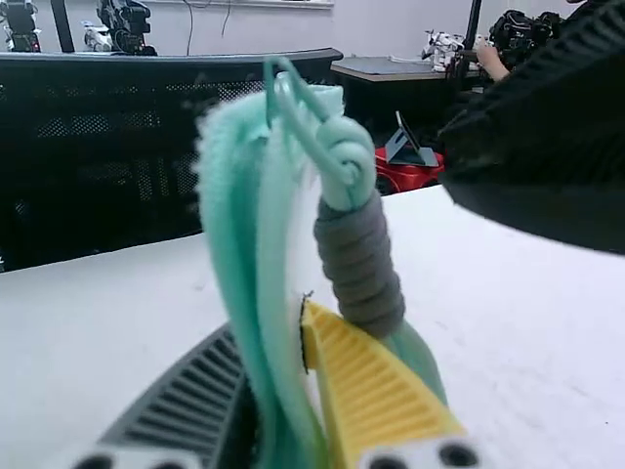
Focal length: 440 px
I'd like to know the distance between point (359, 71) and point (520, 238). [millimeters]
1513 mm
Say how far point (62, 183) is from point (160, 211). [millimeters]
124 mm
Checking: how far is point (14, 278) from point (446, 380) in millimeters?
407 mm
Tell me the distance between the camera and point (592, 310). [millimeters]
405 mm
